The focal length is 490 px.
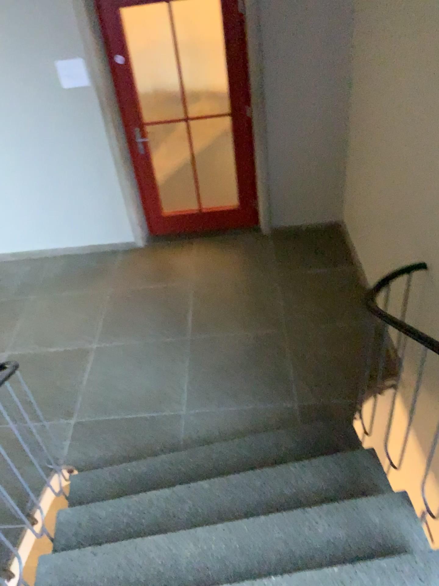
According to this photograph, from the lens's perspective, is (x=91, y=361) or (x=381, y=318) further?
(x=91, y=361)

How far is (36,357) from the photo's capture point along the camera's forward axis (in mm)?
3674

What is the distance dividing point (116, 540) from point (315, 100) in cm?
336

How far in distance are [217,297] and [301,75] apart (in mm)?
1857

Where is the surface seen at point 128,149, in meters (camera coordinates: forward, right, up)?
(4.27, -0.79, 1.20)

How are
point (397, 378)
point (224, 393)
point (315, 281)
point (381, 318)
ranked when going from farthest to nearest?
point (315, 281)
point (224, 393)
point (397, 378)
point (381, 318)

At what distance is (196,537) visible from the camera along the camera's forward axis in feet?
6.78

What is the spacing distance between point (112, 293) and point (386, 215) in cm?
232

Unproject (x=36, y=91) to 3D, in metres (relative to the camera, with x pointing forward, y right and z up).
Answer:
(3.85, -1.43, 1.53)

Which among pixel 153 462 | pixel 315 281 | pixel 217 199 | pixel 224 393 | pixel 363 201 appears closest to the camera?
pixel 153 462

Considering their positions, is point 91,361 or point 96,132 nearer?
point 91,361

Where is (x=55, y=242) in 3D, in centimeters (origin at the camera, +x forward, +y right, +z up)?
(473, -158, 43)

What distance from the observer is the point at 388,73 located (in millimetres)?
2908

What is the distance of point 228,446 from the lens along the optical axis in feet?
9.21

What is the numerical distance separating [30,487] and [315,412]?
1.75 metres

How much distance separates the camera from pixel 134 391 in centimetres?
334

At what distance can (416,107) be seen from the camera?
2.52 m

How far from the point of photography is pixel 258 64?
3744mm

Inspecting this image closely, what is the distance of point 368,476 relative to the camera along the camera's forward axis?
2.32 metres

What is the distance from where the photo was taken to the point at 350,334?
3518 mm

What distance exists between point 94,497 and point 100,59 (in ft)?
10.3

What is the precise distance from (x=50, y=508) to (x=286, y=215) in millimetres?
3071

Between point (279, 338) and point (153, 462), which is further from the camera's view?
point (279, 338)
